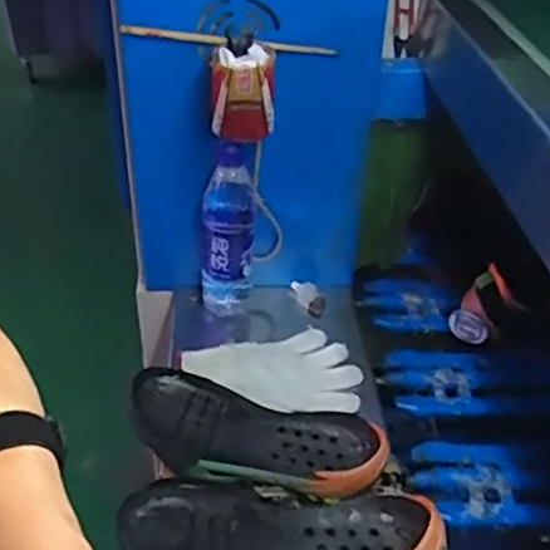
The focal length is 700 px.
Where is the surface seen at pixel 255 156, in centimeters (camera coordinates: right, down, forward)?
(-2.3, -14.0, 82.2)

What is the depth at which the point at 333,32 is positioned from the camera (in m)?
0.803

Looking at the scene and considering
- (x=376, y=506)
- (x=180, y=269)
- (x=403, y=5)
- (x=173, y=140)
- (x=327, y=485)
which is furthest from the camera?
(x=180, y=269)

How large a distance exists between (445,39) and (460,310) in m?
0.328

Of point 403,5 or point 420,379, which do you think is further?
point 420,379

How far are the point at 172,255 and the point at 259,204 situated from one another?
0.143 metres

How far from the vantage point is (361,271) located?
100.2 centimetres

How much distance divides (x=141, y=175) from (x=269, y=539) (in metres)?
0.464

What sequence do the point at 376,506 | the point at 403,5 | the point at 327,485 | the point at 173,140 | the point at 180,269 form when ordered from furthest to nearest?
the point at 180,269 → the point at 173,140 → the point at 403,5 → the point at 327,485 → the point at 376,506

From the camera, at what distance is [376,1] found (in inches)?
29.66

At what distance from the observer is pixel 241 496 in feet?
2.086

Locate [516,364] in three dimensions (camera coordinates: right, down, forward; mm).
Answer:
(284, 105, 870)

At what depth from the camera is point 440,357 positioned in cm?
89.5

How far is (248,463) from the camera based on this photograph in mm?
691

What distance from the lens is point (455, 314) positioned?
35.73 inches

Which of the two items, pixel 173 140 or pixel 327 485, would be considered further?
pixel 173 140

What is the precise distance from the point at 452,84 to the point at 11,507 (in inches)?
21.32

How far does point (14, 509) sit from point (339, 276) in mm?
679

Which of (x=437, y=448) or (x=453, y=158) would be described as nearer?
(x=437, y=448)

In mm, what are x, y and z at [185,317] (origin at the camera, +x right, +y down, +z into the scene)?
(-119, 55, 925)

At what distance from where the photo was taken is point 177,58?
0.753 m

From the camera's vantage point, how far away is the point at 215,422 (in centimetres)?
73.2

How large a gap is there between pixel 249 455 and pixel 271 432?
0.035 m
